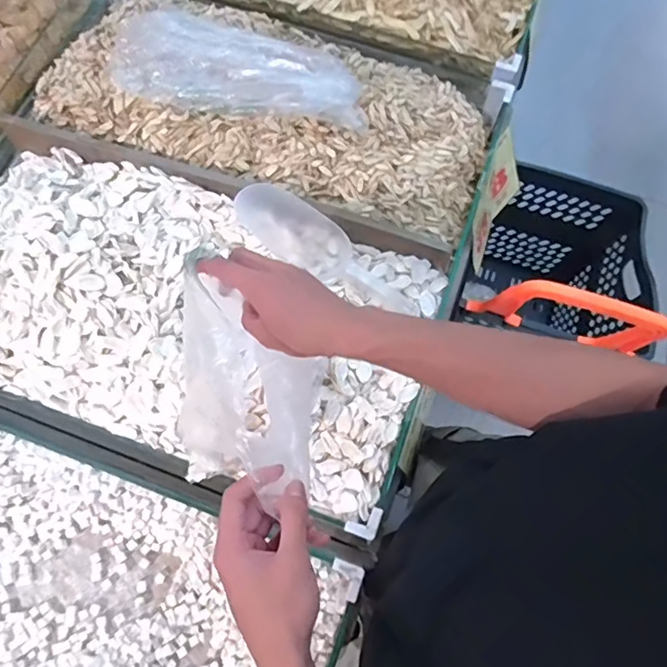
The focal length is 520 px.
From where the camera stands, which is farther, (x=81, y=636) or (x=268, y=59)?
(x=268, y=59)

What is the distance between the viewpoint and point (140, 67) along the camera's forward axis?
80.5 centimetres

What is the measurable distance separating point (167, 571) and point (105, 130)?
2.244ft

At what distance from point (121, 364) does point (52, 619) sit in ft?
1.110

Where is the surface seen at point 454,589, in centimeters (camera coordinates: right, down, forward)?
(9.3, 19.8, 40.3)

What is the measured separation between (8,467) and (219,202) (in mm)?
478

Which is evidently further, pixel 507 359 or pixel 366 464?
pixel 366 464

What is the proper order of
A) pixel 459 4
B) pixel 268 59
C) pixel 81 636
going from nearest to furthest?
pixel 81 636 → pixel 268 59 → pixel 459 4

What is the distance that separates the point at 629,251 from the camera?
1264mm

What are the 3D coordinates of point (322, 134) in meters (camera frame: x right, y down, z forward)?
(-0.018, -0.316, 0.829)

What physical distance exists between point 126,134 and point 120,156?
36 mm

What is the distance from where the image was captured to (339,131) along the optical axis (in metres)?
0.833

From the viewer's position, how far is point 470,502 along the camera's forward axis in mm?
473

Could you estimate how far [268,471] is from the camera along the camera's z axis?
414mm

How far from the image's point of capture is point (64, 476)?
703 mm

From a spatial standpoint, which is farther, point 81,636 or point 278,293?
point 81,636

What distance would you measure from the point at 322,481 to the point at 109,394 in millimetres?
318

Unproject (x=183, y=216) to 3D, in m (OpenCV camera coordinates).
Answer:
(-0.232, -0.180, 0.802)

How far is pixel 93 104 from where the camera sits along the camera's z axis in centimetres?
85.2

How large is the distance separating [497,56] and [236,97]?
1.745 feet

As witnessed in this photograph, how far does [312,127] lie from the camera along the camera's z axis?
2.718 ft

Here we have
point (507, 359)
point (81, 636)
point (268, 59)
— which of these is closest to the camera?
point (507, 359)

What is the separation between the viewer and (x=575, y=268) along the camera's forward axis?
1.601m
